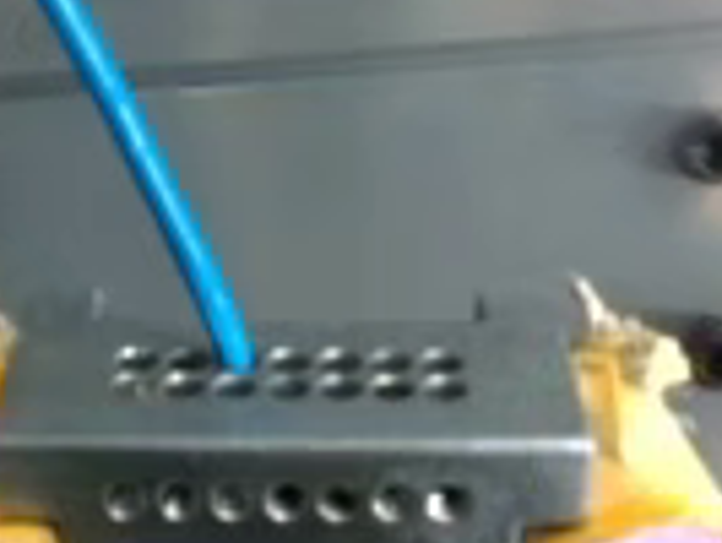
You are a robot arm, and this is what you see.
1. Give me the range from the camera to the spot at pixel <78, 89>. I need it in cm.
27.6 cm.
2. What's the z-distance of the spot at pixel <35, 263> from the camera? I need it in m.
0.285 m.
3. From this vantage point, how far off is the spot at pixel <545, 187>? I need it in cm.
26.0 cm.
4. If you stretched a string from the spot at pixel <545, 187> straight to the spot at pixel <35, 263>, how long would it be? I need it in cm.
9.1 cm.
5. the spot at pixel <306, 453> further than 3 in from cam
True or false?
True.
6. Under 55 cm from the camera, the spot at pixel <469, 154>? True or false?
True.
